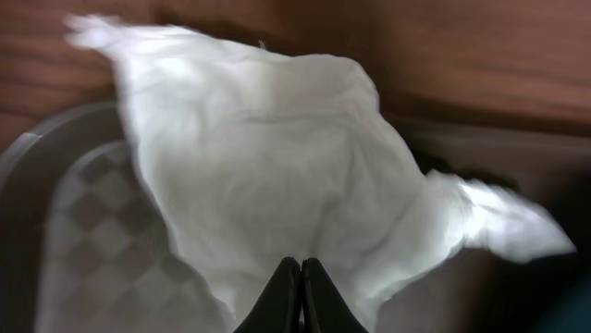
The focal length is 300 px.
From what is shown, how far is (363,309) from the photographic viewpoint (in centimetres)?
11.8

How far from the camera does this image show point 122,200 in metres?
0.114

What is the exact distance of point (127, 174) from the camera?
0.374 ft

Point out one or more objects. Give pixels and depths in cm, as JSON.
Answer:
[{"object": "white tissue", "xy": [267, 166], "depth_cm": 11.0}]

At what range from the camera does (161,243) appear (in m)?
0.115

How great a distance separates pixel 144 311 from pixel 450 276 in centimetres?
12.4

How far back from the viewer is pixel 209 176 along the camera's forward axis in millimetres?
111

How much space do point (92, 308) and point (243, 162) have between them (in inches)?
3.13

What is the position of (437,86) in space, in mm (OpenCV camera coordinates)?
(60, -34, 127)

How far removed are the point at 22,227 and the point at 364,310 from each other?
13.2cm

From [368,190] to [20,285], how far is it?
131mm

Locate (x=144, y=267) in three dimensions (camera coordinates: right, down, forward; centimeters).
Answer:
(-5.8, 3.9, 11.4)

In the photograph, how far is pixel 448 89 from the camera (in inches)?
5.02

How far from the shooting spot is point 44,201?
0.111m

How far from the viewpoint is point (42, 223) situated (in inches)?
4.36

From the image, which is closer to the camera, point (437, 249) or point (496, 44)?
point (437, 249)
